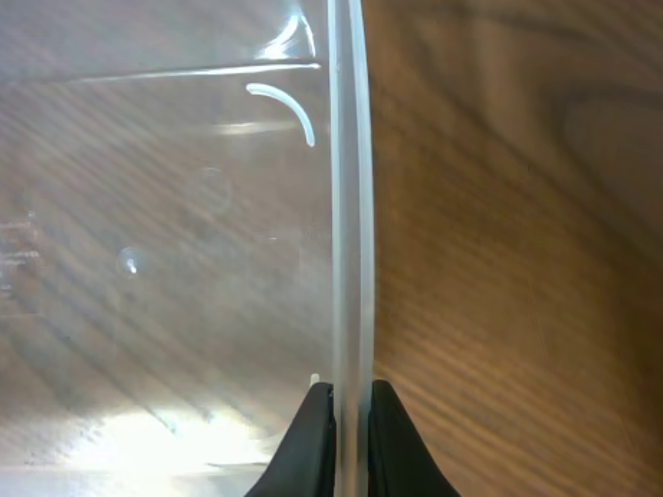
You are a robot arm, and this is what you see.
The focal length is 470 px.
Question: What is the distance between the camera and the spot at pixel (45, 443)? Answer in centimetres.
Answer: 21.1

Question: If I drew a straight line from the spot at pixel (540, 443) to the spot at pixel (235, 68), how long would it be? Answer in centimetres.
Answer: 23.0

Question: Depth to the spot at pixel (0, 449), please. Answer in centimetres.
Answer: 21.1

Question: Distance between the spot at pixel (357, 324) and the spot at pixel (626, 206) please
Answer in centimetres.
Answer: 14.4

